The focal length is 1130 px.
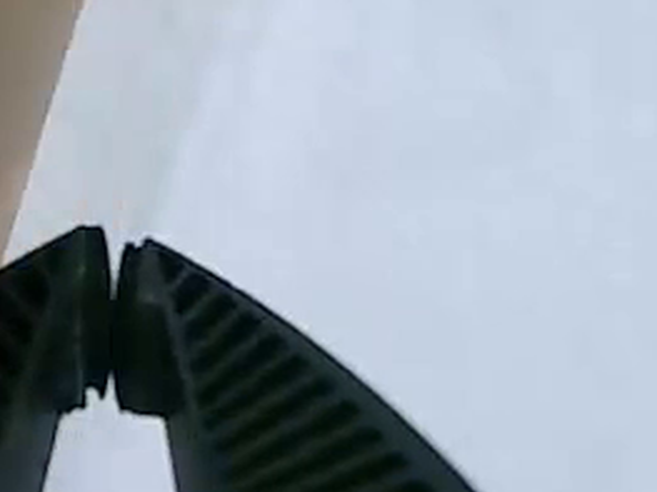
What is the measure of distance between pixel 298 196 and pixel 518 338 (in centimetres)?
4.9

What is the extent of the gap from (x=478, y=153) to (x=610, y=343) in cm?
4.6

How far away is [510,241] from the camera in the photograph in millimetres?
197

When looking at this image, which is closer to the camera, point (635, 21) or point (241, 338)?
point (241, 338)

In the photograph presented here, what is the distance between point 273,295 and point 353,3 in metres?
0.05

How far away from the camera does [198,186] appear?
18.3cm

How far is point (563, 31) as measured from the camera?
0.18m

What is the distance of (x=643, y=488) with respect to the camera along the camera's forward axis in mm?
231

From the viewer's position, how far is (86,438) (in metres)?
0.21

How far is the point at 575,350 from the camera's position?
8.31 inches

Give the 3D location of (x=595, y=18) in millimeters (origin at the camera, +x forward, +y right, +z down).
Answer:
(176, 39, -34)

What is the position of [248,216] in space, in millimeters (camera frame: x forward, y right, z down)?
(187, -13, -5)

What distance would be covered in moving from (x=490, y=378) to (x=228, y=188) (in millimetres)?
61

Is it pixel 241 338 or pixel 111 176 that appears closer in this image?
pixel 241 338

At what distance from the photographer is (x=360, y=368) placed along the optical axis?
0.21m

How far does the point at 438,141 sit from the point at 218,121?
35 millimetres

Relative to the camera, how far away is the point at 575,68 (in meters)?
0.18

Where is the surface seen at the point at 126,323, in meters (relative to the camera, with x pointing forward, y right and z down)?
(0.130, -0.023, 0.009)

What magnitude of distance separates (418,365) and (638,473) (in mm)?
49

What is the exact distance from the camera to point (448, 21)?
17.3cm
